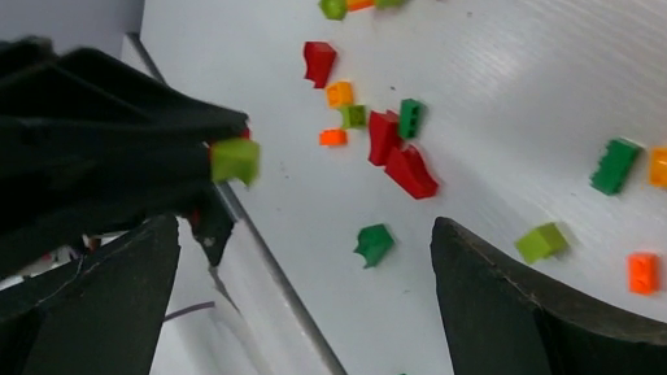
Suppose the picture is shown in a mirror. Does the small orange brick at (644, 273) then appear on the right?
No
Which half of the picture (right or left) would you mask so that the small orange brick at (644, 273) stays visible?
Left
